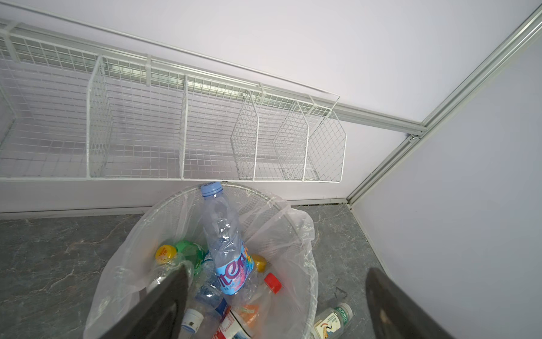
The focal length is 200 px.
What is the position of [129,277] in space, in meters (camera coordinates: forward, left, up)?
(0.239, 0.164, -0.117)

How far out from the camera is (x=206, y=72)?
359 millimetres

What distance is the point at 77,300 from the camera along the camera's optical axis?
1.339 feet

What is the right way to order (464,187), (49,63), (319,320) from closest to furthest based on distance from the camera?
(49,63) → (319,320) → (464,187)

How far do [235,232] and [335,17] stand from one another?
0.392 metres

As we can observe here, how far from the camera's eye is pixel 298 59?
1.313 ft

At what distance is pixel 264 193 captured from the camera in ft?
1.257

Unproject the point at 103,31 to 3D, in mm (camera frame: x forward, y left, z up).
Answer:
(286, 237, 183)

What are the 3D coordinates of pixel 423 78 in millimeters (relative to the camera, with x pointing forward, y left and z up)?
(535, -403, 226)

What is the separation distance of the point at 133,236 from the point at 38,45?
261 millimetres

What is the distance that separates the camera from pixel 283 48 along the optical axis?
1.232 ft

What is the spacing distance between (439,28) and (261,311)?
647 millimetres

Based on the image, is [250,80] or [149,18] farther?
[250,80]

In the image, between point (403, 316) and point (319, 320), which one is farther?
point (319, 320)

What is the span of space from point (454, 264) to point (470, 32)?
1.992ft

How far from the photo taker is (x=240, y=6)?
1.017ft

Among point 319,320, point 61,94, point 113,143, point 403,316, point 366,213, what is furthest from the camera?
point 366,213

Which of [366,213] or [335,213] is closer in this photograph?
[335,213]

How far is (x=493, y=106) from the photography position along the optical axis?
1.846 feet

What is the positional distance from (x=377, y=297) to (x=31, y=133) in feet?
1.801

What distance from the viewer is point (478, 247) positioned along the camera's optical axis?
0.593 m

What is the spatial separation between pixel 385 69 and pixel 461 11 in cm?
16.7

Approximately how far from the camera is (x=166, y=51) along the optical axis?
1.070 ft
